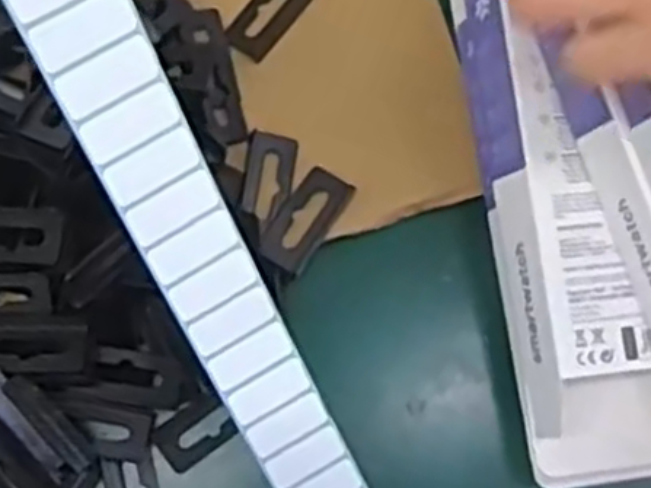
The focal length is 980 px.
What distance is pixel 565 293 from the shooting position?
0.388 metres

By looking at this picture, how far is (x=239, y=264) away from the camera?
342 mm

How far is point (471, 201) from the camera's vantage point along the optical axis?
0.447 metres

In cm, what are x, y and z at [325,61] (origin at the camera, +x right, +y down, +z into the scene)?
(0.0, -8.4, 45.2)

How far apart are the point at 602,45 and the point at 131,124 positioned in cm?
14.9

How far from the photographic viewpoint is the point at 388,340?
44.5 cm

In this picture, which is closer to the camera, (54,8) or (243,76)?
(54,8)

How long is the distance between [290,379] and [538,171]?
130mm

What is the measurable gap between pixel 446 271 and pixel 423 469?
8.9 cm

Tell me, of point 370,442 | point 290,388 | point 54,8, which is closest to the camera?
point 54,8

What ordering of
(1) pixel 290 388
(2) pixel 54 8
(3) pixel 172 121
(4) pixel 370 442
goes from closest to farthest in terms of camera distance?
(2) pixel 54 8, (3) pixel 172 121, (1) pixel 290 388, (4) pixel 370 442

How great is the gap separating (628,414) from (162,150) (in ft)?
0.730

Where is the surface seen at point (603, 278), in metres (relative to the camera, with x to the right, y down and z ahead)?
(0.110, 0.014, 0.390)

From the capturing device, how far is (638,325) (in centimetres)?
38.7

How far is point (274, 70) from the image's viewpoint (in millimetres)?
452

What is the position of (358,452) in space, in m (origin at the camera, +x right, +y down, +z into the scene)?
(0.015, 0.093, 0.436)

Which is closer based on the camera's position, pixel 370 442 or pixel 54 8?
pixel 54 8

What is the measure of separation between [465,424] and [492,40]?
168 mm

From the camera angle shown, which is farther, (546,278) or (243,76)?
(243,76)

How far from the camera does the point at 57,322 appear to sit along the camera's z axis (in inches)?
15.92

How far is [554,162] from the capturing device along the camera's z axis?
0.395m

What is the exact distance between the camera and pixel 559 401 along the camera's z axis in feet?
1.251

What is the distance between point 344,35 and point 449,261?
11.5 centimetres
